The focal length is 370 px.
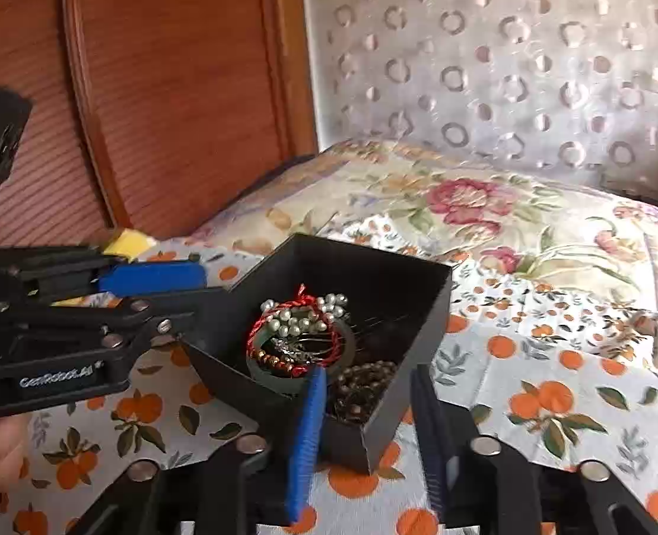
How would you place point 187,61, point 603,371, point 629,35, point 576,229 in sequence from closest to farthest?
point 603,371 < point 576,229 < point 187,61 < point 629,35

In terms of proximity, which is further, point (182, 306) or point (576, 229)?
point (576, 229)

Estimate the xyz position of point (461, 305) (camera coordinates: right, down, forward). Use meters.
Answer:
(0.249, 0.071, 0.655)

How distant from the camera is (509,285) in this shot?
67.6 centimetres

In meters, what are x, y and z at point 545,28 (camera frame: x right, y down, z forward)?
(1.002, -1.191, 1.260)

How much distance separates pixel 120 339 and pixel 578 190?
1.280 meters

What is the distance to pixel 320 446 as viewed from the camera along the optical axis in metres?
0.178

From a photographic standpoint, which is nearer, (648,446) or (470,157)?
(648,446)

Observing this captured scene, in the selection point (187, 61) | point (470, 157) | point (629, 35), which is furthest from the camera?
point (470, 157)

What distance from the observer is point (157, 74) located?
0.809 metres

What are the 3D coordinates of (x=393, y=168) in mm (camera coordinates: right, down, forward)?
(216, -340, 1207)

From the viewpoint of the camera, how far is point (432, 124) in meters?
1.903

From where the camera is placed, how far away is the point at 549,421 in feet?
0.578

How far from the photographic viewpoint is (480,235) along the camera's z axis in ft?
2.779

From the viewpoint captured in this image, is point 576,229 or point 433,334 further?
point 576,229

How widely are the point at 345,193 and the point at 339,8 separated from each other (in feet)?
4.844

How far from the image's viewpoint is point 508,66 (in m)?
1.483

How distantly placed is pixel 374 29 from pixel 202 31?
1256 millimetres

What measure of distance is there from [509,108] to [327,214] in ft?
4.315

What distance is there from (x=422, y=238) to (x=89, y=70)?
927mm

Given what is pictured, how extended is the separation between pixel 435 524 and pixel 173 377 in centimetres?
20.8

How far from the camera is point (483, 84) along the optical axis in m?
1.613

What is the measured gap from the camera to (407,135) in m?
2.018
